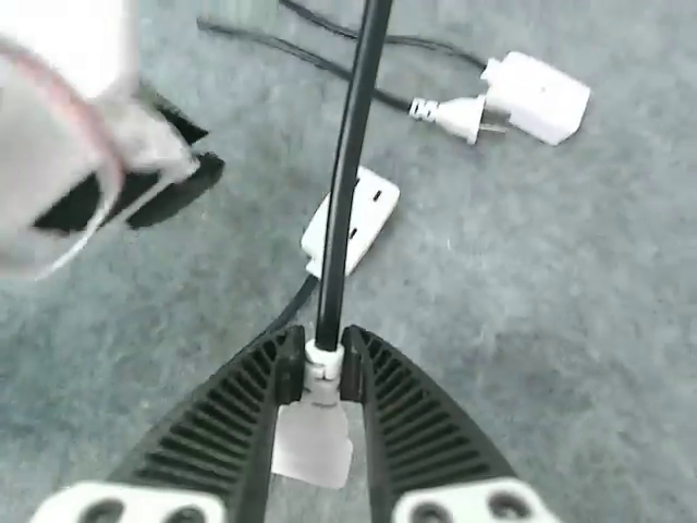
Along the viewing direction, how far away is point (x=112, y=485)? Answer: About 7.4 cm
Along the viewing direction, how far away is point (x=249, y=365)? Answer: About 11.0 cm
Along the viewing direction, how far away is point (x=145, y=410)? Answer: About 22.9 cm
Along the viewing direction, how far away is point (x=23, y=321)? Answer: About 23.4 cm
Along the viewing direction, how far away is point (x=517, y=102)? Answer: About 25.9 cm
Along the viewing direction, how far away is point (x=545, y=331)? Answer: About 24.7 cm
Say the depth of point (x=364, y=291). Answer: About 24.8 cm
